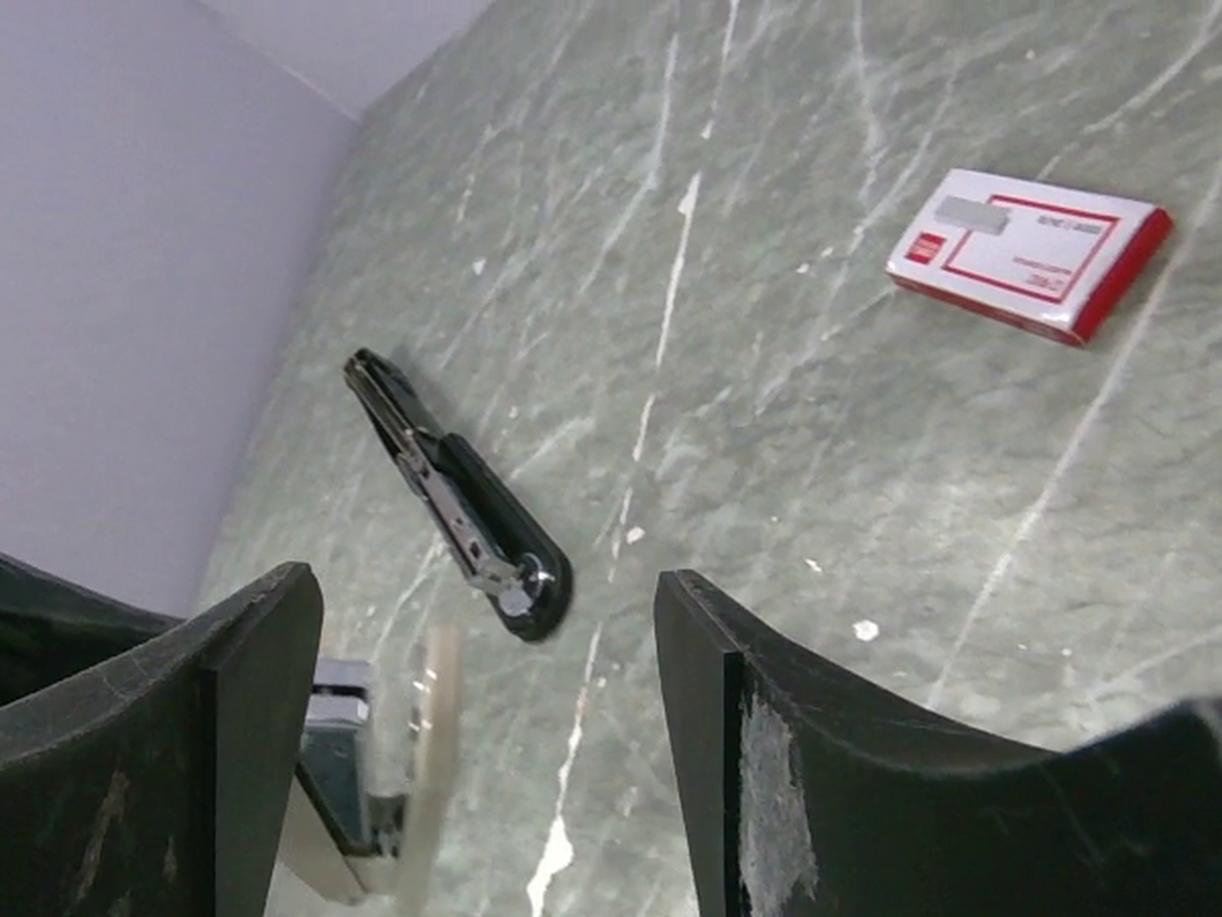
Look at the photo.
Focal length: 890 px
<question>To pick up the box at pixel 1027,253, how wide is it across, in inches?</question>
<answer>Approximately 1.7 inches</answer>
<question>Tell me which of the box at pixel 1027,253 and the black stapler at pixel 507,554 sits nearer to the lens.</question>
<answer>The box</answer>
